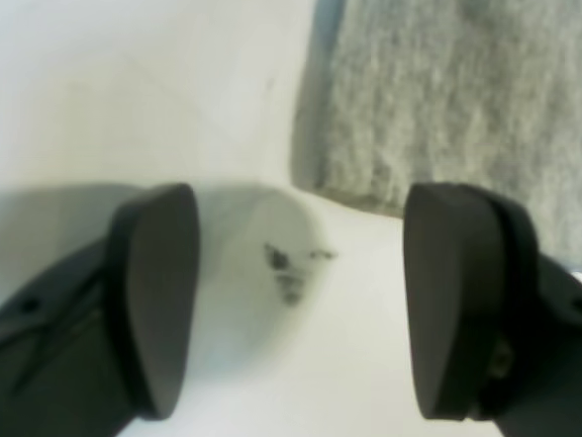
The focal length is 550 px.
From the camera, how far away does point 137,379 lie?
8.8 cm

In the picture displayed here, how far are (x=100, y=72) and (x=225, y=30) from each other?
0.029m

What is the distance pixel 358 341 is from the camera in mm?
132

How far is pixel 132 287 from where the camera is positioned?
0.083 meters

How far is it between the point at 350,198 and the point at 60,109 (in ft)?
0.217

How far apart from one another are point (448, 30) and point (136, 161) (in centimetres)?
8.5

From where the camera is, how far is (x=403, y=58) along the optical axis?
13.8 cm

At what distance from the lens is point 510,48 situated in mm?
148

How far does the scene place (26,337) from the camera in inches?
2.80

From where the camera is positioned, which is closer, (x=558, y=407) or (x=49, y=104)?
(x=558, y=407)

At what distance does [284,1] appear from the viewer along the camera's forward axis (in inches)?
5.18

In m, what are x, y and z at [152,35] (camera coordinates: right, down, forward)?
(-0.030, -0.039, 0.123)

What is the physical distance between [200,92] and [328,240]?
0.044 meters

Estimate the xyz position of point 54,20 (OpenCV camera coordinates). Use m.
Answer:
(-0.049, -0.041, 0.118)

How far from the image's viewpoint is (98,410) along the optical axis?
0.084 metres

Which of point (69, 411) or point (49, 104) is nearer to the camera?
point (69, 411)

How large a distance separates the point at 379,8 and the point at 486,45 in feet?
0.104

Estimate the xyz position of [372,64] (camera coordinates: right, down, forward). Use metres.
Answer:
(0.020, -0.037, 0.136)

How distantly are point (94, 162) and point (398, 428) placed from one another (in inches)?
3.71

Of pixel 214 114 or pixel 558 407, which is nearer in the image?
pixel 558 407

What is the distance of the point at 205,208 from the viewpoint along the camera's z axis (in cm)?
12.4
